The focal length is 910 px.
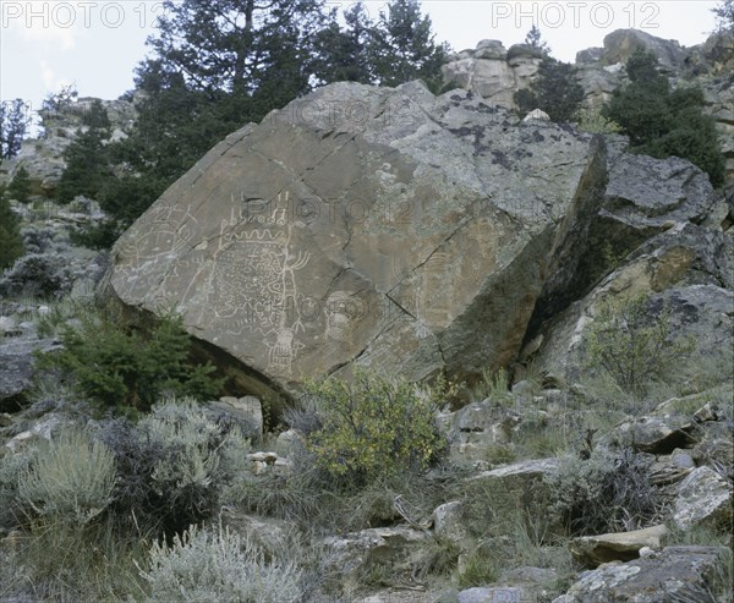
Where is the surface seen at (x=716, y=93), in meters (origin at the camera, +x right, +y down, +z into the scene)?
(8.61, -5.13, 22.42)

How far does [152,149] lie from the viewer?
52.1 ft

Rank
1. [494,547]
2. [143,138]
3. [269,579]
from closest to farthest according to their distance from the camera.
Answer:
[269,579] < [494,547] < [143,138]

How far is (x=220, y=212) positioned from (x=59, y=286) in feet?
13.8

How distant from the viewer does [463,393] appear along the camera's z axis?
27.7 ft

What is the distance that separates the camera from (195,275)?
348 inches

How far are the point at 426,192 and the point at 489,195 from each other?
0.61 meters

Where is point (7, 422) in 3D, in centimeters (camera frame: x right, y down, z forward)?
(-298, 100, 755)

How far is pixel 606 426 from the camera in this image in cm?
603

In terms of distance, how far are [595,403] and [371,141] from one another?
383 cm

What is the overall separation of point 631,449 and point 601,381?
1.86m

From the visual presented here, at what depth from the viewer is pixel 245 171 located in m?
9.40

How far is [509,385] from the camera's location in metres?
8.75

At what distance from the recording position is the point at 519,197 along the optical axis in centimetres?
872

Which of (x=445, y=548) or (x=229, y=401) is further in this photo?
(x=229, y=401)

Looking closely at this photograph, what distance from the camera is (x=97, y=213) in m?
18.9

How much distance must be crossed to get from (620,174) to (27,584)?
9157 mm

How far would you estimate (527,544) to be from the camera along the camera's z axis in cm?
477

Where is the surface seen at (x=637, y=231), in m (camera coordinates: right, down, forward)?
(3.05, -0.79, 10.25)

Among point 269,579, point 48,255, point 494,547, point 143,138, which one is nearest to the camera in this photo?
point 269,579

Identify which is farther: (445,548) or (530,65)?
(530,65)

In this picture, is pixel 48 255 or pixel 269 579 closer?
pixel 269 579

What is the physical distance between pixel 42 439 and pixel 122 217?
8.39 m
